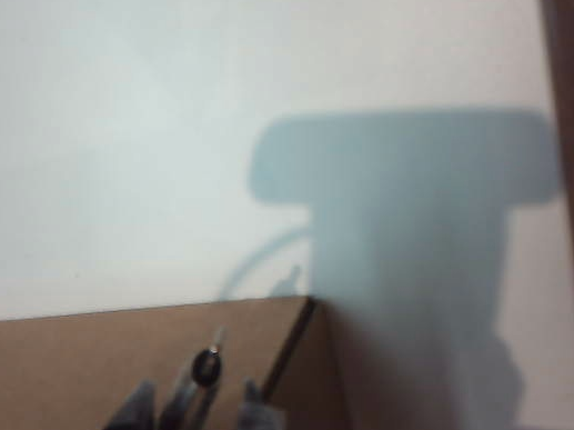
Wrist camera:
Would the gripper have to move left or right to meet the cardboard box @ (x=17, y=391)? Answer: Left
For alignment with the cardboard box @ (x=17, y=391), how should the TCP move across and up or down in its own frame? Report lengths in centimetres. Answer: Left 6 cm, down 4 cm
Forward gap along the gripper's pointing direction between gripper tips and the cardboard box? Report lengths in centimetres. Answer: Approximately 4 cm
